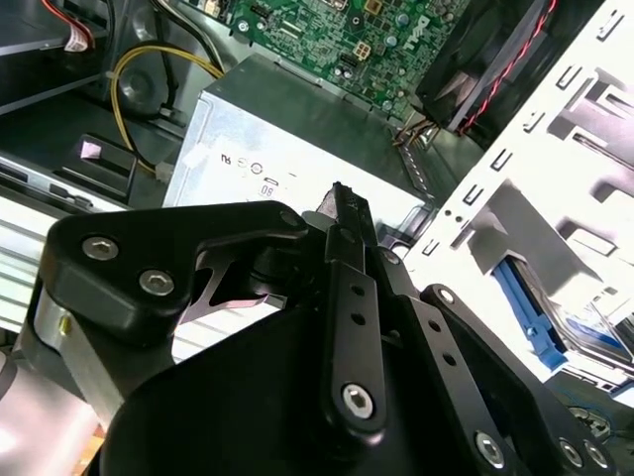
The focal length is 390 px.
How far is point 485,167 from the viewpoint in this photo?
0.194 m

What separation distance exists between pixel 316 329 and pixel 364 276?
0.022 meters

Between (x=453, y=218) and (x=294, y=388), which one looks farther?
(x=453, y=218)

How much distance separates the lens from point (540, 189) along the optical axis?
375 mm

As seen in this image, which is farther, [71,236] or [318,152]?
[318,152]

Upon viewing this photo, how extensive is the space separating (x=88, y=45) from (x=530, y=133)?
28.5cm

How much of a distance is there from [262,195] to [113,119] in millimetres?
195

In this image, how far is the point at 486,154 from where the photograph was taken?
191mm

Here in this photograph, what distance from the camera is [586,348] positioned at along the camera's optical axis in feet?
0.965

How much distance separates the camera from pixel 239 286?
0.351 ft

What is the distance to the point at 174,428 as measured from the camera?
55 mm

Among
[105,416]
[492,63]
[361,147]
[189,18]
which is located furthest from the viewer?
[189,18]

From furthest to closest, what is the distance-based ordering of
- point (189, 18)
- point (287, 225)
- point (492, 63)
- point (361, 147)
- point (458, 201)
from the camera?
1. point (189, 18)
2. point (361, 147)
3. point (458, 201)
4. point (492, 63)
5. point (287, 225)

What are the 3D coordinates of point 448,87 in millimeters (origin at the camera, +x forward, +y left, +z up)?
(236, -80, 90)

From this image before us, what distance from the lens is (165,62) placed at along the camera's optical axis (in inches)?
12.78

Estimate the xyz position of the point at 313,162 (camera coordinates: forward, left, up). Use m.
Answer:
(0.211, 0.001, 0.040)

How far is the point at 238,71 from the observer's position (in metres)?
0.253

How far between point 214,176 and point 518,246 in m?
0.261

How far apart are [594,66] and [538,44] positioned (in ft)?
0.083

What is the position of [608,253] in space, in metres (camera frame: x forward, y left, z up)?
(0.400, -0.302, -0.018)

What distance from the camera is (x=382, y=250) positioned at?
127mm

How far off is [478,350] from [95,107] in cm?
35.4

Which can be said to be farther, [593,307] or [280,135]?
[593,307]
